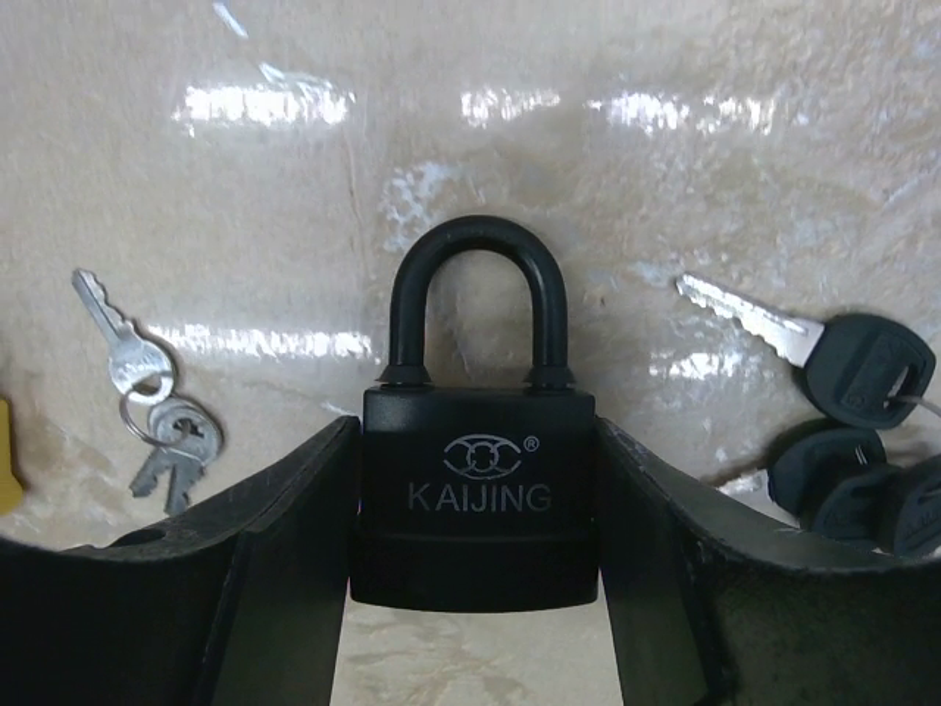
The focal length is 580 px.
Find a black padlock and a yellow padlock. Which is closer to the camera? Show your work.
Black padlock: at (475, 522), depth ≈ 12.4 cm
Yellow padlock: at (11, 491), depth ≈ 17.2 cm
Compare the depths: 12.4 < 17.2
Closer: black padlock
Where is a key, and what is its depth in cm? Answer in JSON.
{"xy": [857, 361], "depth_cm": 13.6}
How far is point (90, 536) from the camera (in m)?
0.184
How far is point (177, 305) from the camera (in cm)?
15.5
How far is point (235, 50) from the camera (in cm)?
13.3
